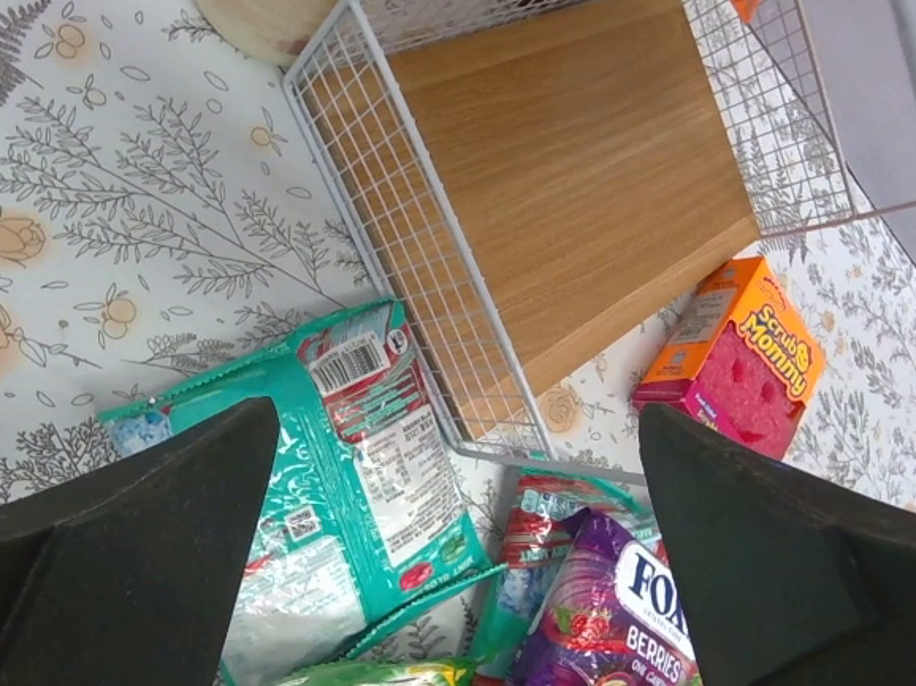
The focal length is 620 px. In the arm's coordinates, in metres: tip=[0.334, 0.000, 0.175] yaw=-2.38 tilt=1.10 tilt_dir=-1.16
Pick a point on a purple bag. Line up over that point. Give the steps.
Purple bag: at (609, 650)
Going straight down, the gripper lands at: (286, 413)
Error right in the image ≈ 0.148 m
Error up in the image ≈ -0.112 m
Image right, in the arm's axes = (cos(yaw), sin(yaw)) = (cos(-2.38), sin(-2.38)) = (-0.724, -0.690)
Image up, in the arm's axes = (-sin(yaw), cos(yaw)) = (0.690, -0.724)
Move = error right * image right + error up * image up = 0.148 * (-0.724, -0.690) + (-0.112) * (0.690, -0.724) = (-0.184, -0.021) m
New position = tip + move = (0.334, 0.000) + (-0.184, -0.021) = (0.150, -0.021) m
Distance to move = sqrt((-0.184)^2 + (-0.021)^2) = 0.185 m
Already lined up (within 0.02 m)? 0.185 >= 0.02, so no
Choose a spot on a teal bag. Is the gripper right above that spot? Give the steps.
Teal bag: at (366, 528)
Going straight down, the gripper lands at: (286, 413)
Error right in the image ≈ 0.037 m
Error up in the image ≈ -0.049 m
Image right, in the arm's axes = (cos(yaw), sin(yaw)) = (cos(-2.38), sin(-2.38)) = (-0.724, -0.690)
Image up, in the arm's axes = (-sin(yaw), cos(yaw)) = (0.690, -0.724)
Move = error right * image right + error up * image up = 0.037 * (-0.724, -0.690) + (-0.049) * (0.690, -0.724) = (-0.061, 0.010) m
New position = tip + move = (0.334, 0.000) + (-0.061, 0.010) = (0.273, 0.010) m
Distance to move = sqrt((-0.061)^2 + 0.010^2) = 0.062 m
Lined up (within 0.02 m)? 0.062 >= 0.02, so no
